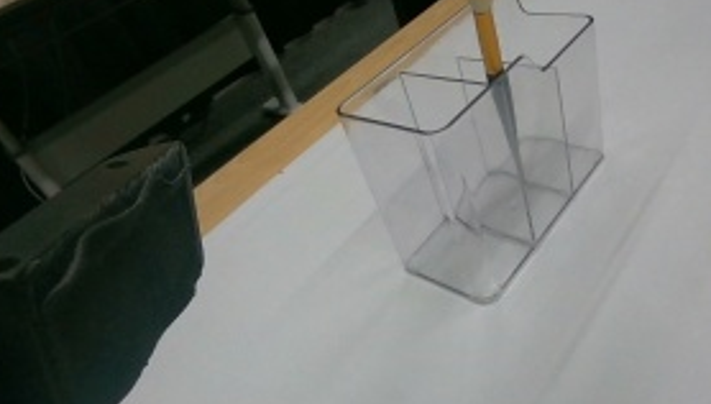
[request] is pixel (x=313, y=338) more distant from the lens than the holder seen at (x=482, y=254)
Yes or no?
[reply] Yes
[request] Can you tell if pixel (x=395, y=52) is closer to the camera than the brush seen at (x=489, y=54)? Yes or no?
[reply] No
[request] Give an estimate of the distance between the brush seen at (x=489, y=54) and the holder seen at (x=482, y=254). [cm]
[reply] 8.9 centimetres
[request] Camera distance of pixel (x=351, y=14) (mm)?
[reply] 2628 millimetres
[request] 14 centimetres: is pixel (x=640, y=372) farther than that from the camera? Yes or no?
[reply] Yes
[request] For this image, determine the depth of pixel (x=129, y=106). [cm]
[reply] 170.2 centimetres
